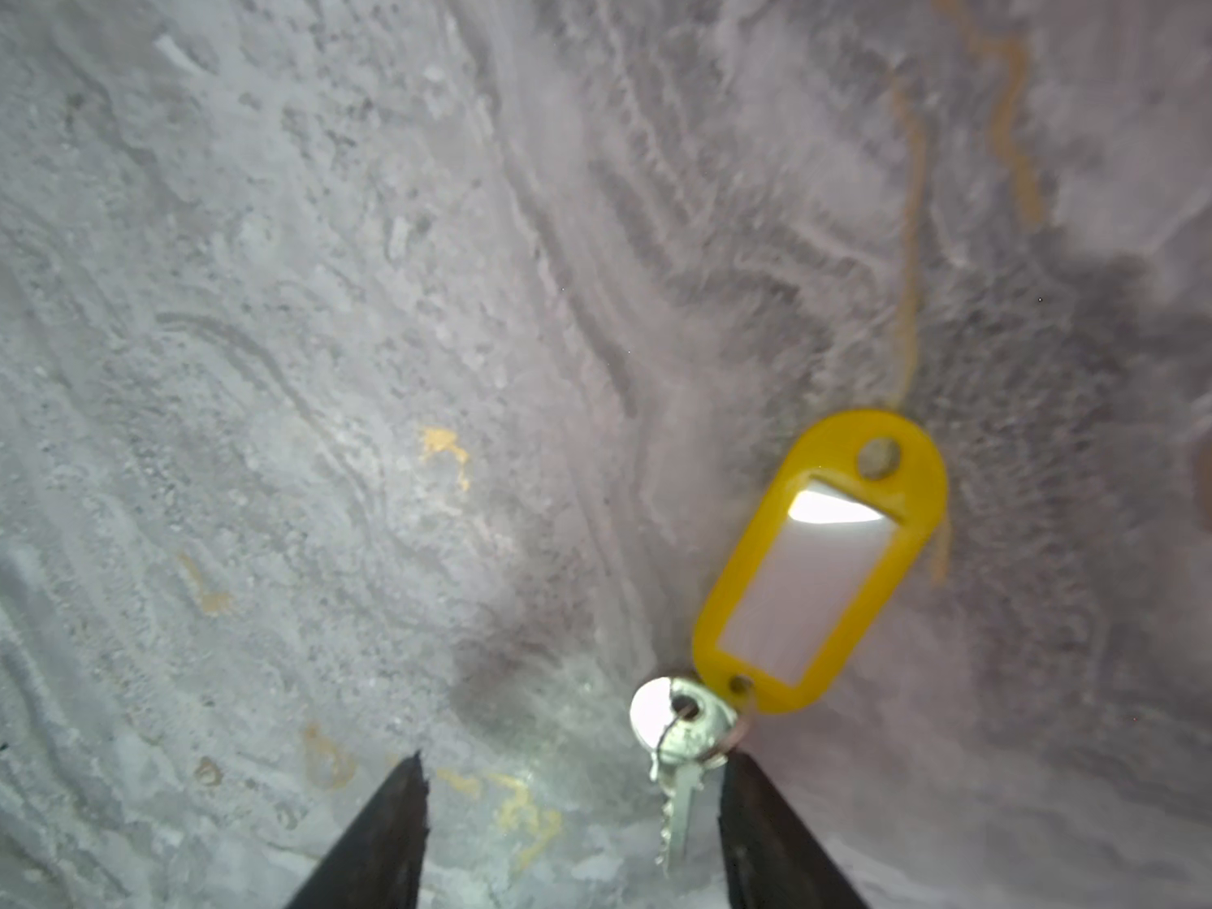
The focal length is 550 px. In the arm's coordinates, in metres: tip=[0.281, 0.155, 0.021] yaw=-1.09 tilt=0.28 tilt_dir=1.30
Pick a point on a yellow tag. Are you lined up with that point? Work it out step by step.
Yellow tag: at (909, 522)
Where the gripper would land: (575, 745)
Gap right in the picture ≈ 0.049 m
Gap up in the picture ≈ 0.047 m
Picture right, in the arm's axes = (cos(yaw), sin(yaw)) = (cos(-1.09), sin(-1.09)) = (0.462, -0.887)
Picture up, in the arm's axes = (-sin(yaw), cos(yaw)) = (0.887, 0.462)
Move = gap right × picture right + gap up × picture up = 0.049 × (0.462, -0.887) + 0.047 × (0.887, 0.462) = (0.064, -0.022) m
New position = tip + move = (0.281, 0.155) + (0.064, -0.022) = (0.345, 0.133) m
Distance to move = √(0.064² + (-0.022)²) = 0.068 m
Lined up (within 0.02 m)? 0.068 ≥ 0.02, so no
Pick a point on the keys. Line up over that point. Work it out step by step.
Keys: at (791, 591)
Where the gripper would land: (575, 745)
Gap right in the picture ≈ 0.034 m
Gap up in the picture ≈ 0.035 m
Picture right, in the arm's axes = (cos(yaw), sin(yaw)) = (cos(-1.09), sin(-1.09)) = (0.462, -0.887)
Picture up, in the arm's axes = (-sin(yaw), cos(yaw)) = (0.887, 0.462)
Move = gap right × picture right + gap up × picture up = 0.034 × (0.462, -0.887) + 0.035 × (0.887, 0.462) = (0.047, -0.014) m
New position = tip + move = (0.281, 0.155) + (0.047, -0.014) = (0.328, 0.141) m
Distance to move = √(0.047² + (-0.014)²) = 0.049 m
Lined up to begin with (within 0.02 m)? 0.049 ≥ 0.02, so no
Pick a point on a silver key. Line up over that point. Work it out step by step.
Silver key: at (681, 733)
Where the gripper would land: (575, 745)
Gap right in the picture ≈ 0.019 m
Gap up in the picture ≈ 0.007 m
Picture right, in the arm's axes = (cos(yaw), sin(yaw)) = (cos(-1.09), sin(-1.09)) = (0.462, -0.887)
Picture up, in the arm's axes = (-sin(yaw), cos(yaw)) = (0.887, 0.462)
Move = gap right × picture right + gap up × picture up = 0.019 × (0.462, -0.887) + 0.007 × (0.887, 0.462) = (0.015, -0.014) m
New position = tip + move = (0.281, 0.155) + (0.015, -0.014) = (0.296, 0.141) m
Distance to move = √(0.015² + (-0.014)²) = 0.021 m
Lined up to begin with (within 0.02 m)? 0.021 ≥ 0.02, so no
